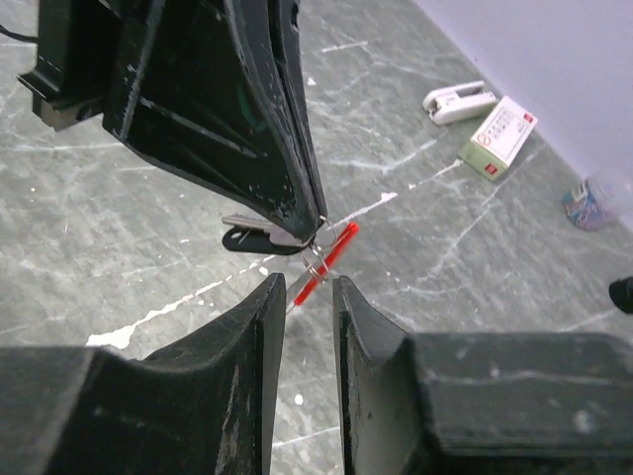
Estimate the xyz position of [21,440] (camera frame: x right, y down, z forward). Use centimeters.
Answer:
(-2.3, 1.6, 2.9)

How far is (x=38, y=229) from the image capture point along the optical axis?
316 mm

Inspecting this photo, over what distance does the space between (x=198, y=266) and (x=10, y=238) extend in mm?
147

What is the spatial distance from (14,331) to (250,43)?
0.290 m

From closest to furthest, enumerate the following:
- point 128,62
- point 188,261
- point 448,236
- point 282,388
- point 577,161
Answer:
1. point 128,62
2. point 282,388
3. point 188,261
4. point 448,236
5. point 577,161

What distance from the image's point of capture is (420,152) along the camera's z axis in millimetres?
474

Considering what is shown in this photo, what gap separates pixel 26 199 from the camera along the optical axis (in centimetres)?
32.5

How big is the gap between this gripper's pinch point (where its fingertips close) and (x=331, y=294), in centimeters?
21.1

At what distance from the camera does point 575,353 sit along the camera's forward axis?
0.033 metres

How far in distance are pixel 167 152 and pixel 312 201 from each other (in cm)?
5.8

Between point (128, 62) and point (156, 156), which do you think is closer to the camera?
point (128, 62)

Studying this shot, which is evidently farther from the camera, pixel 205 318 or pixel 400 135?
pixel 400 135

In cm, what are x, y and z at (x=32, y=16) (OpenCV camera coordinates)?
(-31.5, -23.6, 41.6)

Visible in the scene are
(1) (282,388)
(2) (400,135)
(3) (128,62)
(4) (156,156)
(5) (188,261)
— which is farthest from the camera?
(2) (400,135)

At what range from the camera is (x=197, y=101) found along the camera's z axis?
0.446 feet

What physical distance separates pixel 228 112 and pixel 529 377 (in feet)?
0.419

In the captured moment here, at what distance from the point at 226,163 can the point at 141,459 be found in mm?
120

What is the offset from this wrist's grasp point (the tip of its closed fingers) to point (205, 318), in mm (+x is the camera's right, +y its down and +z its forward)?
(-94, 51, 168)

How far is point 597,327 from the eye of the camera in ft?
1.380

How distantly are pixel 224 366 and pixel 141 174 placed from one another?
34.4 centimetres

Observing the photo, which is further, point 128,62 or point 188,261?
point 188,261

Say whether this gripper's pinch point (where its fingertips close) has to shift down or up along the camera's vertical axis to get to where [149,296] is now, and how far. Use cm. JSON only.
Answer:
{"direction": "down", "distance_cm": 3.3}

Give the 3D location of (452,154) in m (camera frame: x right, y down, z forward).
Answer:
(0.161, -0.100, 0.487)

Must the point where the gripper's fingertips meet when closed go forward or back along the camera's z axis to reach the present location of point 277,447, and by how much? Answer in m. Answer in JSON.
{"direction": "forward", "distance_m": 0.138}

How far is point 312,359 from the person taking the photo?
0.325 meters

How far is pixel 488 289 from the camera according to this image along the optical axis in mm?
406

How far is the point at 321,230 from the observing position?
38.5cm
